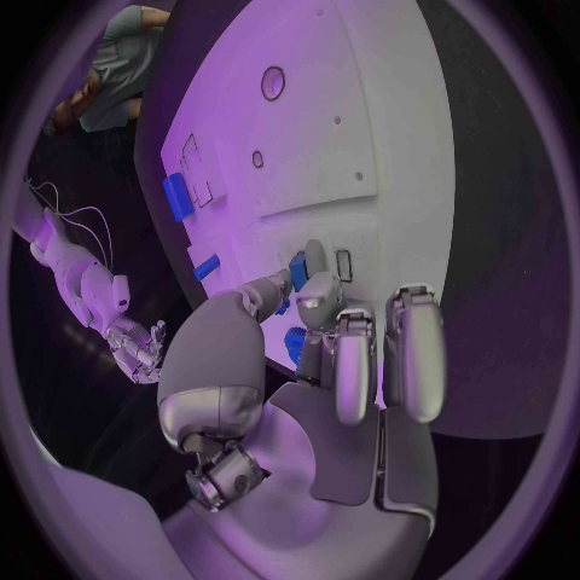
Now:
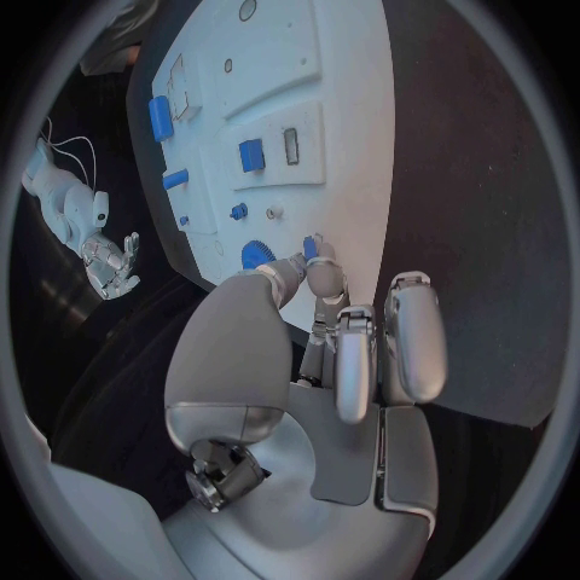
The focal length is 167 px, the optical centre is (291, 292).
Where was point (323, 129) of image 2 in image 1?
[378, 252]
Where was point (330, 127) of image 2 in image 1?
[386, 250]
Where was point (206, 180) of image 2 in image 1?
[240, 269]
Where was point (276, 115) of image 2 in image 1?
[325, 230]
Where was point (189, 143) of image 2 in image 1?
[215, 227]
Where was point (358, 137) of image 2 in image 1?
[413, 262]
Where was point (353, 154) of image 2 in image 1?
[407, 277]
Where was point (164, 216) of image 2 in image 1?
[190, 282]
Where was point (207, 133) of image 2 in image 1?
[237, 224]
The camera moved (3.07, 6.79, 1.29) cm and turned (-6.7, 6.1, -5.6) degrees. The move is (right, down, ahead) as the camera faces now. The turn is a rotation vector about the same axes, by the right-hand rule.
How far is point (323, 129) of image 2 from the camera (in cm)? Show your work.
Same point in image 1: (378, 252)
Lens distortion: too large to triangulate
Depth ≈ 10.2 cm
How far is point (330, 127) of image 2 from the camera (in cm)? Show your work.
Same point in image 1: (386, 250)
Lens distortion: too large to triangulate
Depth ≈ 9.9 cm
